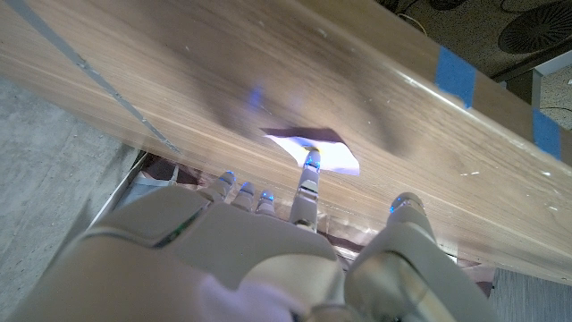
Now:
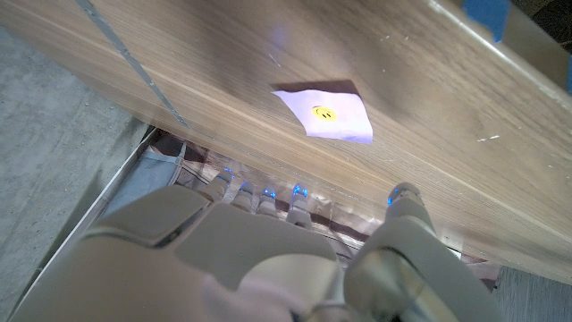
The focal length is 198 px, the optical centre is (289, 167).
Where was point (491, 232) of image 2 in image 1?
[482, 241]
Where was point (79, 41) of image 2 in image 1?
[70, 85]
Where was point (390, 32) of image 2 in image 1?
[372, 97]
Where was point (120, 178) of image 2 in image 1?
[111, 205]
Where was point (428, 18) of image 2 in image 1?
[405, 89]
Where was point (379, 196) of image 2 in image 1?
[373, 212]
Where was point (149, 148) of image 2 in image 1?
[140, 173]
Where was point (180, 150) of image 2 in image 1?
[172, 174]
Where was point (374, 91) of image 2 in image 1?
[361, 136]
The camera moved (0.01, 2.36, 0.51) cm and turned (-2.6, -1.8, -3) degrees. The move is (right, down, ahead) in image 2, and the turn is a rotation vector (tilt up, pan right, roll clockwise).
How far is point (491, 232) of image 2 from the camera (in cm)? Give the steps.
Match in image 1: (482, 241)
Lens distortion: small, but non-square pixels can throw off triangulation
Depth by eye ≈ 38.6 cm
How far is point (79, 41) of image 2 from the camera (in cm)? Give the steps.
Match in image 1: (70, 85)
Lens distortion: small, but non-square pixels can throw off triangulation
Depth by eye ≈ 24.2 cm
